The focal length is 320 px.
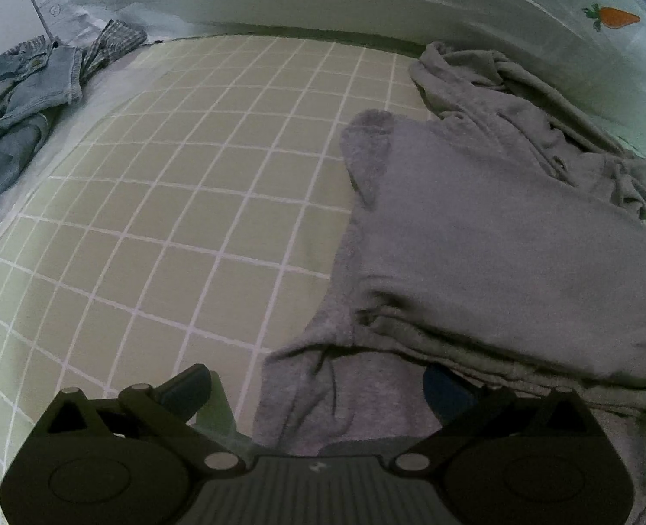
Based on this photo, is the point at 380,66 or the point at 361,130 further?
the point at 380,66

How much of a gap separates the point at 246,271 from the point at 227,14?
371 millimetres

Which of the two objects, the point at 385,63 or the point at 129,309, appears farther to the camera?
the point at 385,63

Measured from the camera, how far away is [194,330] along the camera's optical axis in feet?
0.518

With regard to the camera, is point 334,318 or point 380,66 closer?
point 334,318

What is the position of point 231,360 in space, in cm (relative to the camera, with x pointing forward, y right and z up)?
(15.1, -4.5, -4.8)

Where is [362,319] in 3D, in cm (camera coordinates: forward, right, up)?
(14.6, 1.8, -2.6)

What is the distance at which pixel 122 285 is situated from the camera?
0.169 m

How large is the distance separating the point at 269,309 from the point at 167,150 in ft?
0.539

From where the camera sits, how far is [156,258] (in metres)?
0.179

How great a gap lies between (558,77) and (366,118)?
0.857 ft

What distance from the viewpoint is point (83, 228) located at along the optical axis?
0.622ft

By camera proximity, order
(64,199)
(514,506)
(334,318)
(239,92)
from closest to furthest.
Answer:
(514,506) < (334,318) < (64,199) < (239,92)

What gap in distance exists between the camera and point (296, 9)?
0.967 feet

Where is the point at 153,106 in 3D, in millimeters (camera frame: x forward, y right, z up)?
(264, -168, 158)

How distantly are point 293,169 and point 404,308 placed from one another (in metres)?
0.125

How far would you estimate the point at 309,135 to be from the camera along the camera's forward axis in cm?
23.3

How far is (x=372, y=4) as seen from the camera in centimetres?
26.6

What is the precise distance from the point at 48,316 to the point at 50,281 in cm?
2.7

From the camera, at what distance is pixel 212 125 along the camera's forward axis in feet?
0.792

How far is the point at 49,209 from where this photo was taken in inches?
7.89

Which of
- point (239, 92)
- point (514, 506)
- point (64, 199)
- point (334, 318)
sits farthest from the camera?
point (239, 92)

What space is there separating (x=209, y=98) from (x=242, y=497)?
311 millimetres
